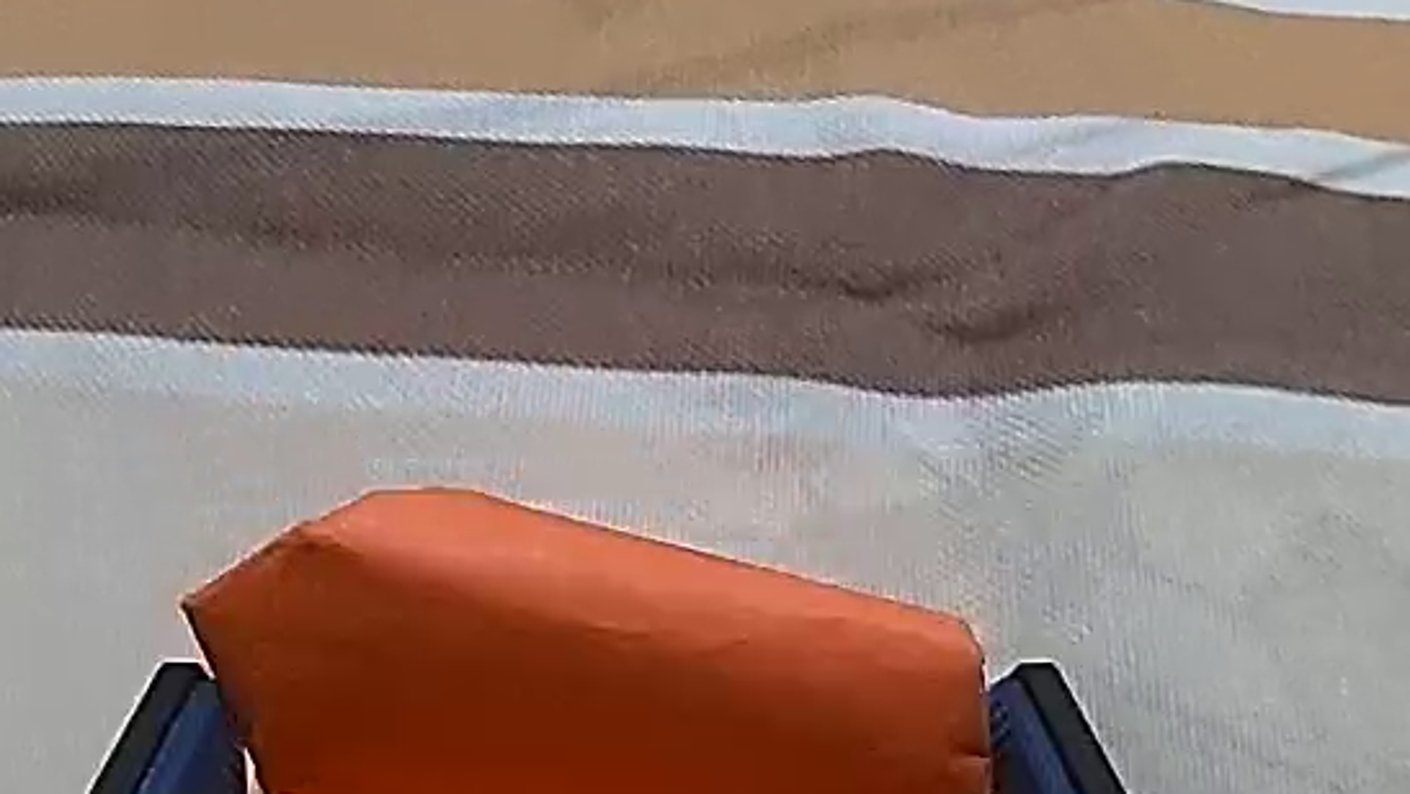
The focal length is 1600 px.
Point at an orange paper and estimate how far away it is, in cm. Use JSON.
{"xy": [612, 748], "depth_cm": 11.2}
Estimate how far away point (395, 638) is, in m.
0.111
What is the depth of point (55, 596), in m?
0.138
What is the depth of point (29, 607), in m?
0.138
